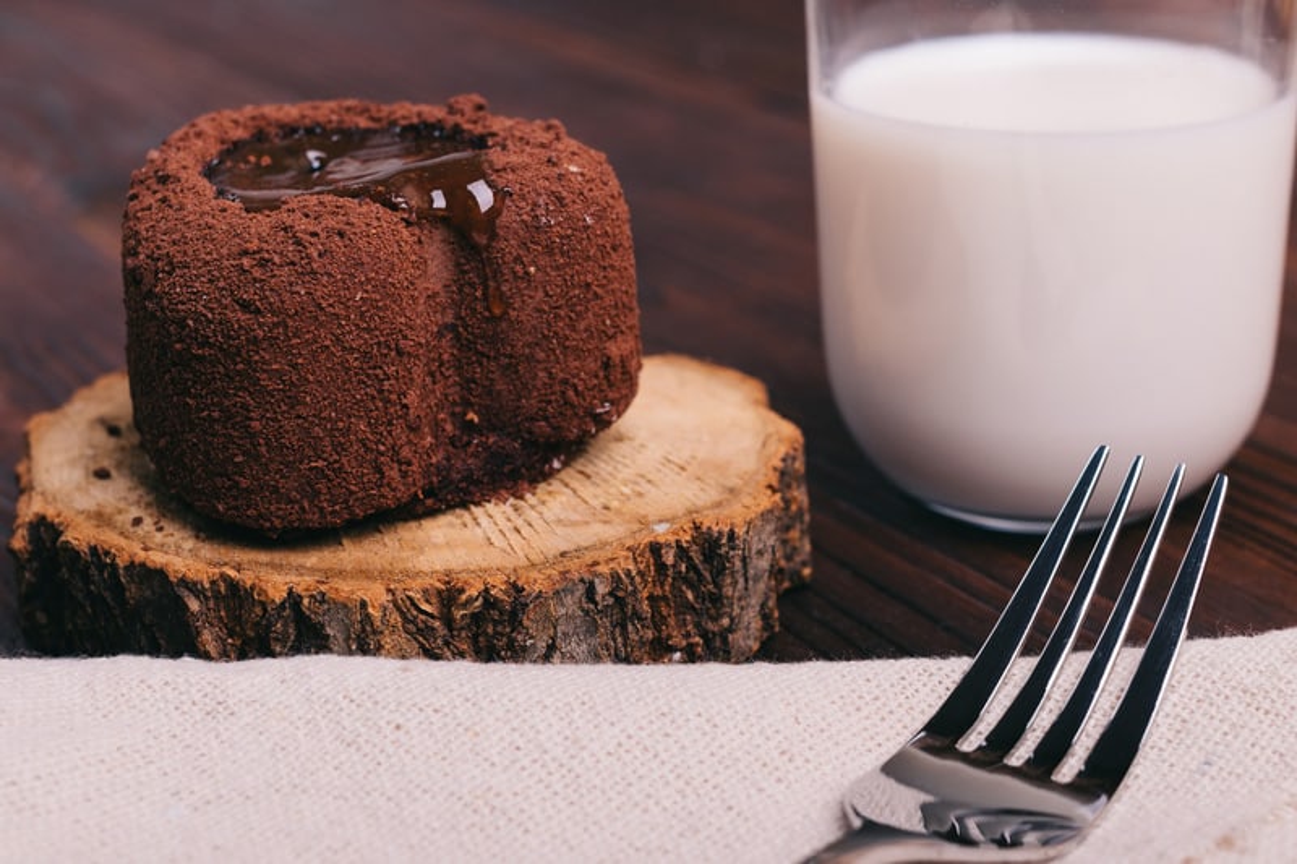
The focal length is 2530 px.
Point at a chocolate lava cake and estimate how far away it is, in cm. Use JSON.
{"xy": [372, 310], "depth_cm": 33.8}
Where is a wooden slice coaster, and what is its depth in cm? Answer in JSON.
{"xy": [440, 576], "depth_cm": 34.4}
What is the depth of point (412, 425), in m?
0.350
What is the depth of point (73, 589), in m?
0.356
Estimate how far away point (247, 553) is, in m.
0.350
